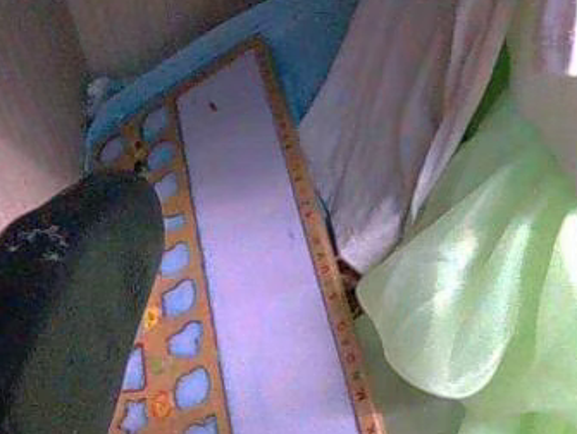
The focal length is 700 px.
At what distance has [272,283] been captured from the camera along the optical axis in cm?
51.5

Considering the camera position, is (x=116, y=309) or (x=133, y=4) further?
(x=133, y=4)

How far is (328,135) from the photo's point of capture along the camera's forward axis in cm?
54.2

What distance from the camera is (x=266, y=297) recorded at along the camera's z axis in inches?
20.21

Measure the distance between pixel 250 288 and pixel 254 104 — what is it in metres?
0.17

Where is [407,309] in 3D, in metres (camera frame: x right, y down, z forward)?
(0.066, 0.051, 0.392)

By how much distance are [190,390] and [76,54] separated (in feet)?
1.16

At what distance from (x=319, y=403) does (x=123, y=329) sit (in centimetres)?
38.4

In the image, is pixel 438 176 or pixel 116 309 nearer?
pixel 116 309

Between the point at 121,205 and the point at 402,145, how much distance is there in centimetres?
39.4

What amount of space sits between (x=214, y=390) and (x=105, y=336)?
0.44 metres

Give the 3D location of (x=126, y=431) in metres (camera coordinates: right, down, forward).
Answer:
(-0.117, 0.155, 0.531)

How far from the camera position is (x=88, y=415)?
0.265 ft

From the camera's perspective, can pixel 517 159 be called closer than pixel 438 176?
Yes

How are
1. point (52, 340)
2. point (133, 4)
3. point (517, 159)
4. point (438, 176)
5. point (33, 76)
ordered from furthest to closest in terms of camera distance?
point (133, 4) > point (33, 76) > point (438, 176) > point (517, 159) > point (52, 340)

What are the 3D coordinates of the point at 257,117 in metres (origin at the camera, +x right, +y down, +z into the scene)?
(-0.025, -0.084, 0.591)

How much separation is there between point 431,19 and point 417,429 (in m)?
0.26

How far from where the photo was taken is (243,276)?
20.91 inches

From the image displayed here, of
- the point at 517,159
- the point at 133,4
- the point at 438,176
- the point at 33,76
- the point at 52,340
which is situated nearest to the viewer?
the point at 52,340

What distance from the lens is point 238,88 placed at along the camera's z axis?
0.62 metres

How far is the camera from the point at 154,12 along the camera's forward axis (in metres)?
0.68

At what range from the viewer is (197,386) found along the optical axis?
1.687 feet

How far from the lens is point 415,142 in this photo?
452 mm
